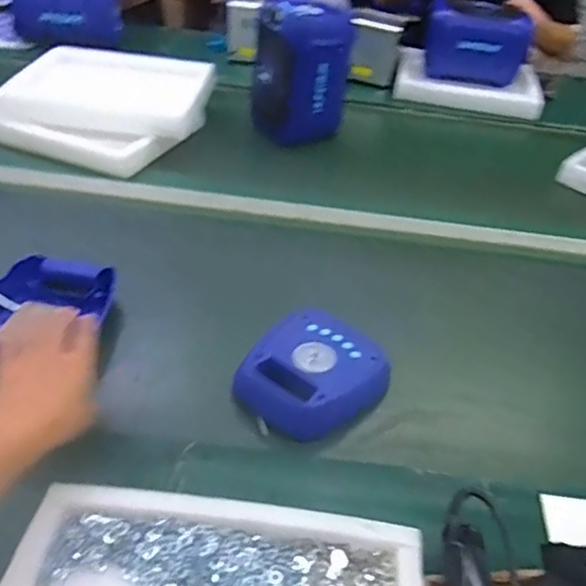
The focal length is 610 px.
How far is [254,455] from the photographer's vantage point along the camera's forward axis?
0.691 m

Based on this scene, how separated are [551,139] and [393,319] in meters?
0.787

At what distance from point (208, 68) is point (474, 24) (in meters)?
0.634

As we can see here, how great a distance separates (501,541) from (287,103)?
0.880 m

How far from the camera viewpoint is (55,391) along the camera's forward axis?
589mm

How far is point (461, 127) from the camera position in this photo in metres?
1.494

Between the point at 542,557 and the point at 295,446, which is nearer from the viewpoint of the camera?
the point at 542,557

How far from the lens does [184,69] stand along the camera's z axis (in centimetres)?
128.9

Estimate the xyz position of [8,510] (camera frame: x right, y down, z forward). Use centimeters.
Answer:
(-26.4, 20.2, 56.9)

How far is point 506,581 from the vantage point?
52.6 centimetres

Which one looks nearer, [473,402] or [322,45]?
[473,402]

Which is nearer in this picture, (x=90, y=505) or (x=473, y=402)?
(x=90, y=505)

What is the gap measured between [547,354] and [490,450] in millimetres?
208

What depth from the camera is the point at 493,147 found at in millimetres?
1467

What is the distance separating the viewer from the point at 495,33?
4.732 ft

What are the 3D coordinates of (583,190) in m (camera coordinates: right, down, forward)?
(0.584, -0.206, 1.219)

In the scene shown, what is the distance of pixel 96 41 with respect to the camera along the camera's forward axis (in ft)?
5.151

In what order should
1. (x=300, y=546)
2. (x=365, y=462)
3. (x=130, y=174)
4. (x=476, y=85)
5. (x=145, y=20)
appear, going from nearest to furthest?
(x=300, y=546)
(x=365, y=462)
(x=130, y=174)
(x=476, y=85)
(x=145, y=20)

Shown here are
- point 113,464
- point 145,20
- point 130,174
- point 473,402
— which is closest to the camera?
point 113,464

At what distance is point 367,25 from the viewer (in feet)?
4.635

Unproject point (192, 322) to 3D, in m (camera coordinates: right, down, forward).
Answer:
(-0.140, 0.042, 0.858)

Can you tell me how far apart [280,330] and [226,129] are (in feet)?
2.239

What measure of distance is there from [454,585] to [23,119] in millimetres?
1068
